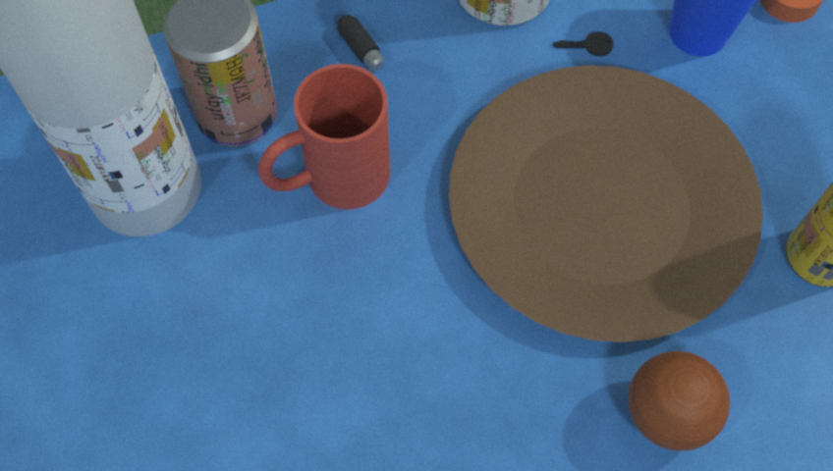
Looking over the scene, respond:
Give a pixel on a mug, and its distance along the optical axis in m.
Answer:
[338,116], 0.758 m

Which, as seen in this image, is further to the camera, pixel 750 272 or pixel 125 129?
pixel 750 272

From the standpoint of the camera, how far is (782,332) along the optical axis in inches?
28.43

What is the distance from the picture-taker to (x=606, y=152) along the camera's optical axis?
783 mm

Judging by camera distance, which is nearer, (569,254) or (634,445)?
(634,445)

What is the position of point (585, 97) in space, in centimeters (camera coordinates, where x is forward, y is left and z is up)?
(79.6, -13.7, 11.1)

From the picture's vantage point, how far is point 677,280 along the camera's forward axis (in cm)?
73.0

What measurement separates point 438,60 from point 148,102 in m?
0.277

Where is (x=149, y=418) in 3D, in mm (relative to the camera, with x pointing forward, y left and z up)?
(693, 187, -129)

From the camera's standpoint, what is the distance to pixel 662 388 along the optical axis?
63.9 cm

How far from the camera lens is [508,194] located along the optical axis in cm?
76.5

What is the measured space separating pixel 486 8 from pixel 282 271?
11.01 inches

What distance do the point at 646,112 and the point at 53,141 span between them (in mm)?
448

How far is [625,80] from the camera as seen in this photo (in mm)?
797

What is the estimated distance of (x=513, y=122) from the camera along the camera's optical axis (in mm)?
785

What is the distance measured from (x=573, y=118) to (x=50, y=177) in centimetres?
41.7

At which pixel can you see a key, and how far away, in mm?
(590,43), 830 mm

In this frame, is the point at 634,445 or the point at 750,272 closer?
the point at 634,445

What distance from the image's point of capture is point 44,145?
78.9cm
